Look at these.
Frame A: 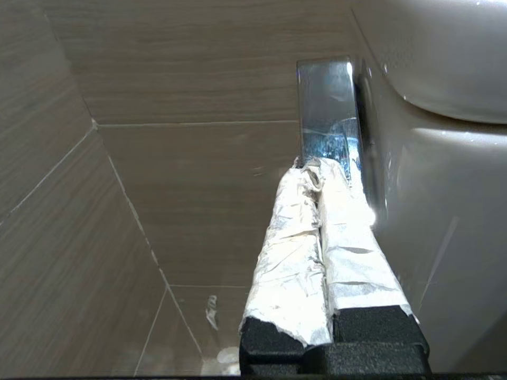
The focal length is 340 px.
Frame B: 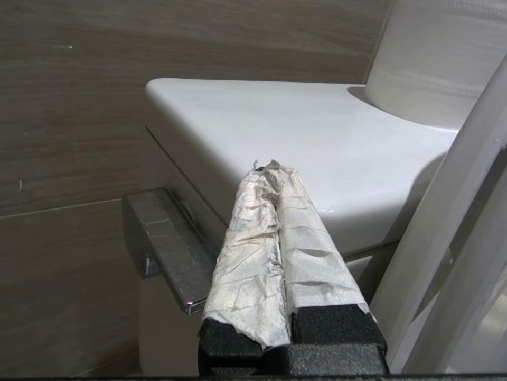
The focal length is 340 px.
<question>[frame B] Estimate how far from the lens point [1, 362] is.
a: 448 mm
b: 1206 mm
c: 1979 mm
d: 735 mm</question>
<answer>a</answer>
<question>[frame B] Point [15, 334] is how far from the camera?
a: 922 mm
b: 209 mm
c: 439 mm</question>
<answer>c</answer>
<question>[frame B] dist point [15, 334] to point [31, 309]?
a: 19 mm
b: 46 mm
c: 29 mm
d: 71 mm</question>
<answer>b</answer>
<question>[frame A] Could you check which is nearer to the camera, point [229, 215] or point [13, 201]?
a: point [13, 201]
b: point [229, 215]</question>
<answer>a</answer>
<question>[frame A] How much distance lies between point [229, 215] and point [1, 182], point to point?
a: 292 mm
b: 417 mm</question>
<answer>a</answer>
